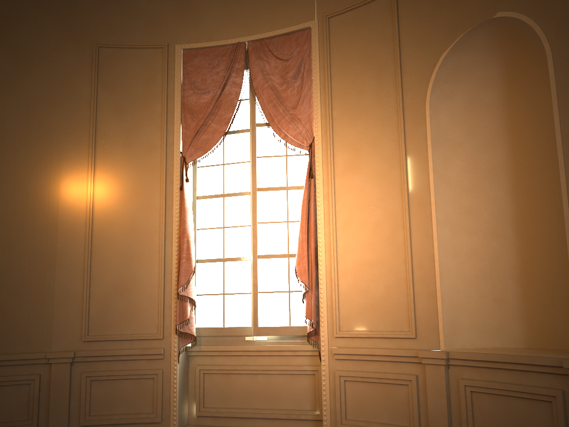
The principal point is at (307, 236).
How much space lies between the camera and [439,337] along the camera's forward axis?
3478 millimetres

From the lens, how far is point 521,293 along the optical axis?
3523 mm

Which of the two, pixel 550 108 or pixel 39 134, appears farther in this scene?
pixel 39 134

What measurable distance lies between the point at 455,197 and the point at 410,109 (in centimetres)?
76

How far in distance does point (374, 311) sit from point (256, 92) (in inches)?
90.3

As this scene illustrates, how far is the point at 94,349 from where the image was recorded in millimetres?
4338

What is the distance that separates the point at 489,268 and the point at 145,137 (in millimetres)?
3266

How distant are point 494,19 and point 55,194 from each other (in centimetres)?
388

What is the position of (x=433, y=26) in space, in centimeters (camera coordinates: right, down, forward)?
(96, -159, 374)

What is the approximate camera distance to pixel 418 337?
359 centimetres

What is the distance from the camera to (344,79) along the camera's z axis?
166 inches

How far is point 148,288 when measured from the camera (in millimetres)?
4453

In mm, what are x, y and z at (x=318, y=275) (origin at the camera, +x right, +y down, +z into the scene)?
(93, 335, 4213)

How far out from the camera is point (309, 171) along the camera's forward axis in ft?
14.1

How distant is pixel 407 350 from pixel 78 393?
284 centimetres

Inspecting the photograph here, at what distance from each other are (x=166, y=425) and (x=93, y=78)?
325cm

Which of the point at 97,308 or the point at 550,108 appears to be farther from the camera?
the point at 97,308

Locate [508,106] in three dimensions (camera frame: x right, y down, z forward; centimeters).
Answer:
(151, -98, 370)

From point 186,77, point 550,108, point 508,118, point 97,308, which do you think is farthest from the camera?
point 186,77

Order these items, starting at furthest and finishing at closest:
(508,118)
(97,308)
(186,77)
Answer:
(186,77)
(97,308)
(508,118)

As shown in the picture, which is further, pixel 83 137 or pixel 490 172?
pixel 83 137

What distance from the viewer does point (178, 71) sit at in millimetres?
4742

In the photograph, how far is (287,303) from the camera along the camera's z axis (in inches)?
172
